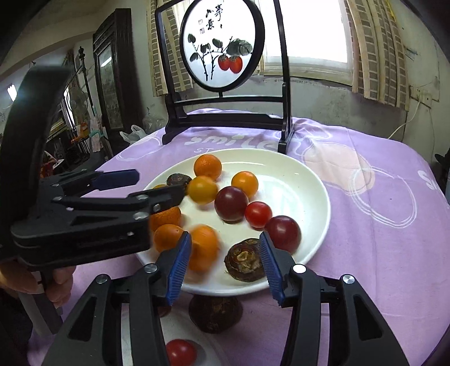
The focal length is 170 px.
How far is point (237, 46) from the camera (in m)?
0.270
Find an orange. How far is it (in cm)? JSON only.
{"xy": [204, 248], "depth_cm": 15.2}
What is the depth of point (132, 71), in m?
1.085
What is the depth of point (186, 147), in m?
0.404
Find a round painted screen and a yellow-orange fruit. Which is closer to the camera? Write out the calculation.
Round painted screen: pixel (222, 45), depth ~ 29.3 cm
Yellow-orange fruit: pixel (202, 189), depth ~ 21.2 cm
Compare the depths: 21.2 < 29.3
Closer: yellow-orange fruit
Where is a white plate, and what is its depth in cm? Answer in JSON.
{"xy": [309, 180], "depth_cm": 22.0}
